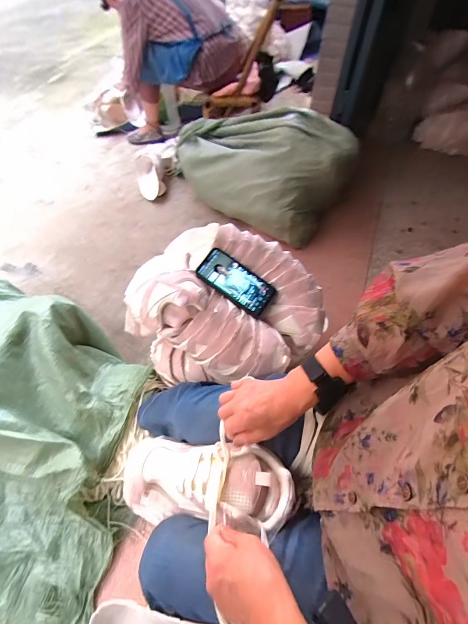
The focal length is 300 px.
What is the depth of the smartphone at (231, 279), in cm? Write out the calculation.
Edge pixels: (203, 259), (270, 305)
Actual size across the line of sight ≈ 16.7 cm
Size in the image = sqrt((270 - 203)^2 + (305 - 259)^2) = 81 px
Distance from the camera = focal length * actual size / size in the image = 300 * 16.7 / 81 = 61.9 cm
